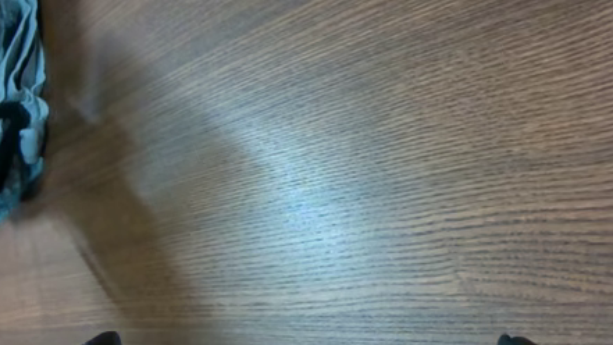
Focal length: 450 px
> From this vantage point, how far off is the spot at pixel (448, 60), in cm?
Around 18.3 centimetres.
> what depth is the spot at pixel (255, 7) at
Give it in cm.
Around 24.6 centimetres.
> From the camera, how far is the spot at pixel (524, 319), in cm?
Around 16.2 centimetres.
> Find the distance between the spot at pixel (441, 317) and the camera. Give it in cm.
Around 18.0 centimetres.
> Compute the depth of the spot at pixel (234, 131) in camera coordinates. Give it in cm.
Around 25.2 centimetres.
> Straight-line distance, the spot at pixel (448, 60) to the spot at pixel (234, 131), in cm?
Around 12.2 centimetres.
